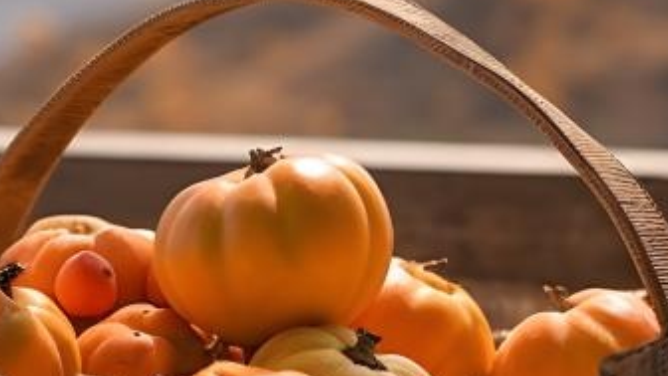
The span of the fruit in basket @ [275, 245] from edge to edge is 0.10 metres.
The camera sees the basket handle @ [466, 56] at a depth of 1.43 metres.
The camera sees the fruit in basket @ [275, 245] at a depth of 1.43 metres.
